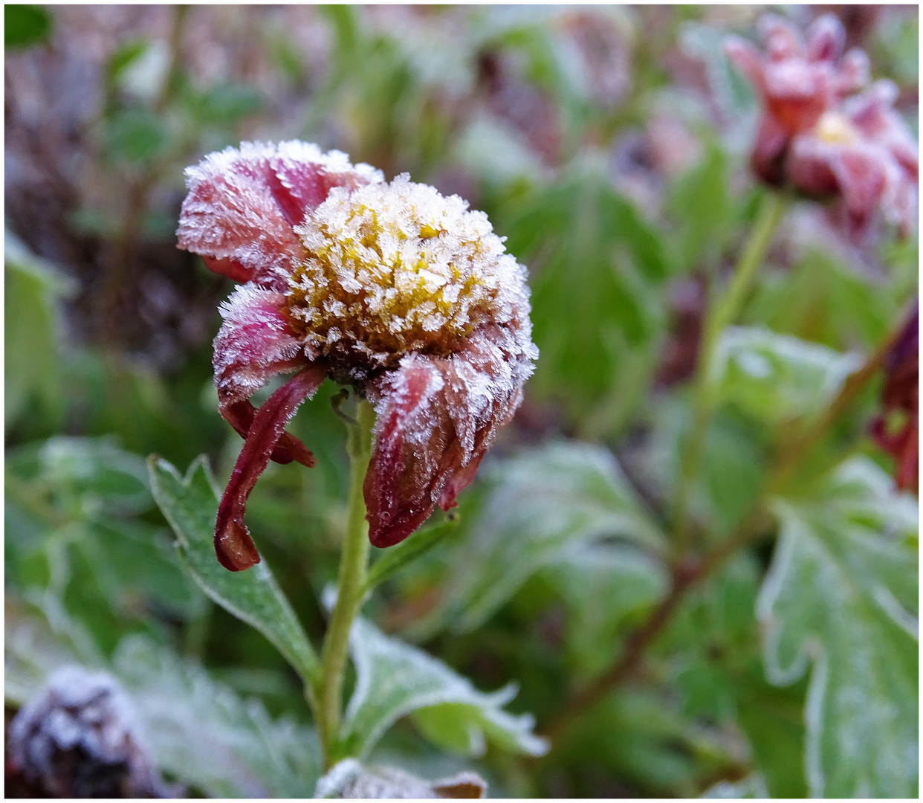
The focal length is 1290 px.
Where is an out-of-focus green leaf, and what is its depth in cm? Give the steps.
Location: (542, 523)
Edge pixels: (447, 591), (617, 467)
Span in pixels = sqrt((617 - 447)^2 + (591 - 467)^2) = 210 px
Real span ≈ 2.7 cm
Distance from the camera = focal length * real span / span in pixels = 1290 * 2.7 / 210 = 16.6 cm
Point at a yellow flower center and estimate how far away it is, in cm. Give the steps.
Location: (395, 274)
Edge pixels: (288, 297), (507, 254)
Span in pixels = sqrt((507 - 288)^2 + (297 - 254)^2) = 223 px
Real span ≈ 1.6 cm
Distance from the camera = focal length * real span / span in pixels = 1290 * 1.6 / 223 = 9.3 cm
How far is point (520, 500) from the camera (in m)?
0.167
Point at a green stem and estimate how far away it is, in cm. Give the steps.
Location: (347, 585)
Edge pixels: (328, 765), (366, 402)
Span in pixels = sqrt((366 - 328)^2 + (765 - 402)^2) = 365 px
Real span ≈ 2.8 cm
Distance from the camera = focal length * real span / span in pixels = 1290 * 2.8 / 365 = 9.9 cm
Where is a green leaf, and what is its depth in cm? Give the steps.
Location: (849, 632)
Edge pixels: (838, 469), (860, 795)
Span in pixels = sqrt((860 - 838)^2 + (795 - 469)^2) = 327 px
Real span ≈ 3.8 cm
Distance from the camera = focal length * real span / span in pixels = 1290 * 3.8 / 327 = 15.0 cm
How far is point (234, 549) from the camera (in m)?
0.087
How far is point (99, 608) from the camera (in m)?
0.155
